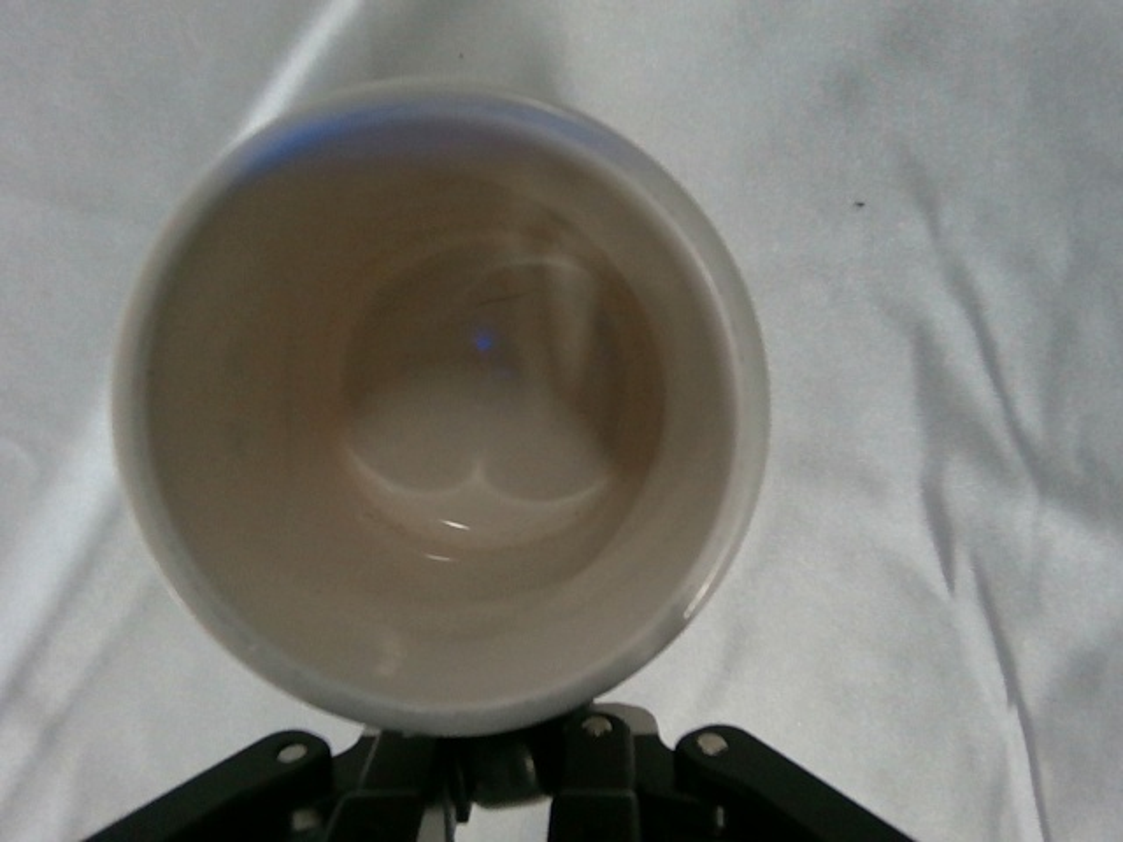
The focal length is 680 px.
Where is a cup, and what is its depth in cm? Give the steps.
Position in the image: (443, 386)
Edge pixels: (130, 304), (751, 511)
Span in the image = √((751 - 130)² + (511 - 304)²) = 655 px
Real span ≈ 15.8 cm
Distance = focal length · real span / span in the image = 680 · 15.8 / 655 = 16.4 cm
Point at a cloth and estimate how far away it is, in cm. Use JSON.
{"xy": [902, 167], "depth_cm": 21.4}
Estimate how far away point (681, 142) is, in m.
0.21
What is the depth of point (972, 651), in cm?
22.9
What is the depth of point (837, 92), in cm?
21.1
